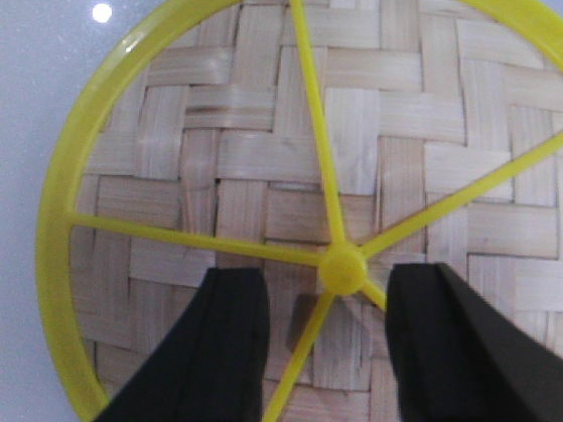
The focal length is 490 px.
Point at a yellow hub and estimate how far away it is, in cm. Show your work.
Pixel: (343, 266)
Endpoints: (332, 292), (355, 247)
Size in the image = √((355 - 332)² + (292 - 247)²) = 51 px
Real size ≈ 1.5 cm
Distance from the camera = focal length × real size / size in the image = 490 × 1.5 / 51 = 14.4 cm
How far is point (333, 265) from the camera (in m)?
0.145
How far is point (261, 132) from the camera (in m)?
0.160
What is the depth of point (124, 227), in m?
0.168
